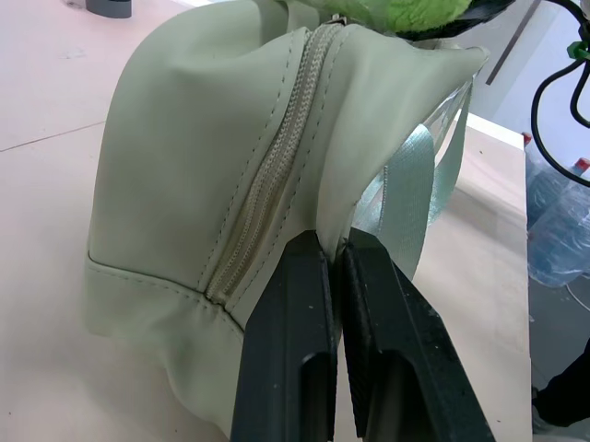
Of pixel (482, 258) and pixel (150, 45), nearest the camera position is pixel (150, 45).
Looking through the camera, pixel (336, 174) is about 8.7 centimetres away.
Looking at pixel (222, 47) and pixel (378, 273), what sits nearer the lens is pixel (378, 273).
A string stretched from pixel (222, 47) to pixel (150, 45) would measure 2.1 centimetres.
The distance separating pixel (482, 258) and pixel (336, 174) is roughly 28.6 centimetres.
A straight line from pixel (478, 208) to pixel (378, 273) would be 37.4 centimetres long.
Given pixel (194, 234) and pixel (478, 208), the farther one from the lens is pixel (478, 208).
